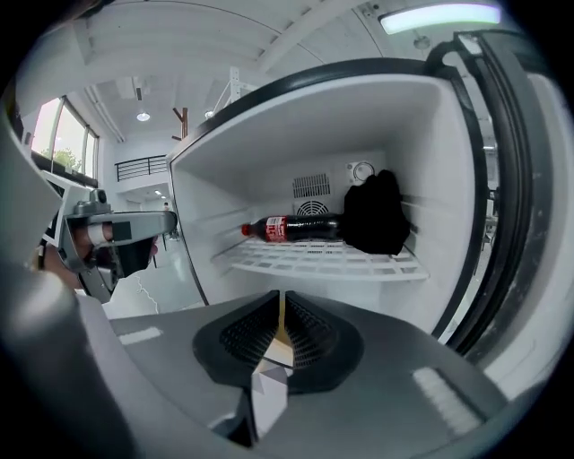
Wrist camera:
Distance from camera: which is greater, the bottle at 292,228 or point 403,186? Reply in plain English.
Seen from the camera, of the bottle at 292,228 and point 403,186 the further one is the bottle at 292,228.
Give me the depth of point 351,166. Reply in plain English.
Point 351,166 lies at roughly 26.3cm from the camera.
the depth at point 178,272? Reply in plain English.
The camera is separated from point 178,272 by 196.6cm.
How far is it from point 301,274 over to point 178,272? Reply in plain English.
The Euclidean distance from point 301,274 to point 178,272 measures 274.9cm.
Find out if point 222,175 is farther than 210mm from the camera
yes
